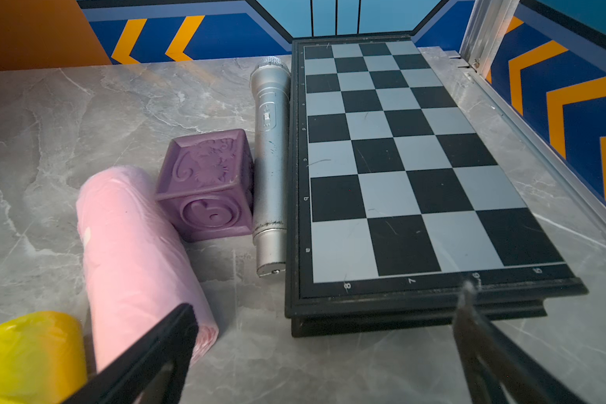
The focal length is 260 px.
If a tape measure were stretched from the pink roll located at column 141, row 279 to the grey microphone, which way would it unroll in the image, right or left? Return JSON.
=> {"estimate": "right"}
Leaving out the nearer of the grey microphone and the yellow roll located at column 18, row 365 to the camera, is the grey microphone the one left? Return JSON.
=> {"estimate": "yes"}
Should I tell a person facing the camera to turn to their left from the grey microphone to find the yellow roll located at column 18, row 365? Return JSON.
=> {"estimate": "no"}
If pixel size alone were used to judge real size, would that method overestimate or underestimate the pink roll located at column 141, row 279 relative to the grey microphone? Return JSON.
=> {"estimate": "overestimate"}
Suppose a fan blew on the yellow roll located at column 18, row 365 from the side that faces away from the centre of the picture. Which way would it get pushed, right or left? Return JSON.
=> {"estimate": "right"}
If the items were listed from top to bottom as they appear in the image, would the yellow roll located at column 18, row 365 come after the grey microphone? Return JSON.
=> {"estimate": "yes"}
